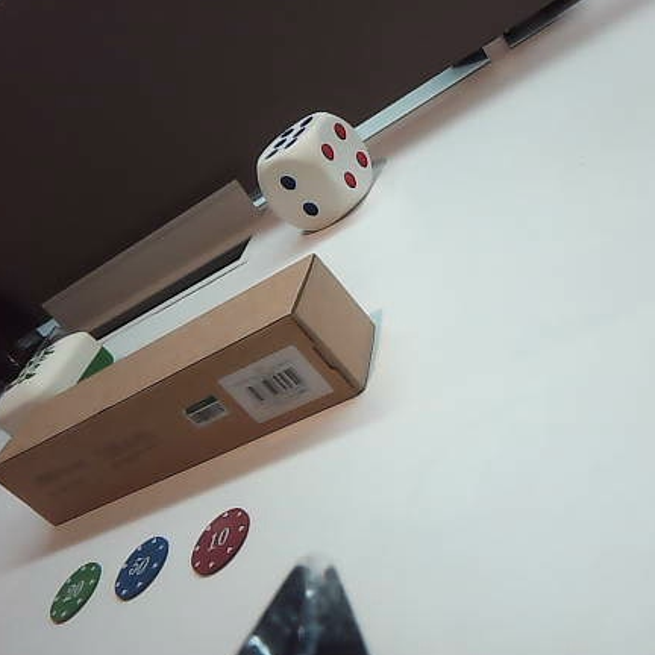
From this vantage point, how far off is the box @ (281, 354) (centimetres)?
Roughly 39.5 cm
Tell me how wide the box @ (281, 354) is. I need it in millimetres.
Roughly 88 mm
